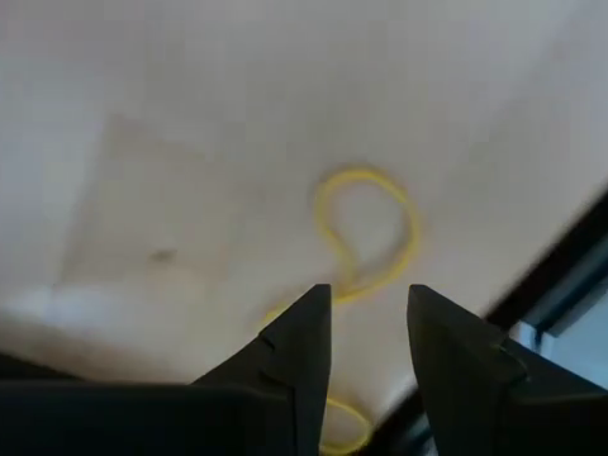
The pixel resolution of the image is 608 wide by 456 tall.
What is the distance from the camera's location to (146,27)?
0.105 metres

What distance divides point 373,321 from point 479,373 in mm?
88

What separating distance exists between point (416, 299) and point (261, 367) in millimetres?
47

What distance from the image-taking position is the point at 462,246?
0.135 meters

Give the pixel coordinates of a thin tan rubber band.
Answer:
(364, 241)

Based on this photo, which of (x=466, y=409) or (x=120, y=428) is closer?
(x=120, y=428)

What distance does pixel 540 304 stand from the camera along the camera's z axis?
5.66 inches

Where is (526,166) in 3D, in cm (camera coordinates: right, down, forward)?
(6.8, -1.9, 12.1)

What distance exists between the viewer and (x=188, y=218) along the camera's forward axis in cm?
13.1

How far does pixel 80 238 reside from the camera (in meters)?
0.135

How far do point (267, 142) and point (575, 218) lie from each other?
103 mm

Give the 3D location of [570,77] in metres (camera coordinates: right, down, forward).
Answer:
(0.074, -0.041, 0.108)

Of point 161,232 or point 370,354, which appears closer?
point 161,232

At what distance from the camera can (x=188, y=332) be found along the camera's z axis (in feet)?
0.506

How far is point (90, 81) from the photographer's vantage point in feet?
0.367

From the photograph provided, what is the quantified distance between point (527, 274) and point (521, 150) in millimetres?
48

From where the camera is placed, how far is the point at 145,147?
120 mm

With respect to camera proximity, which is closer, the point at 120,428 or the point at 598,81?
the point at 120,428
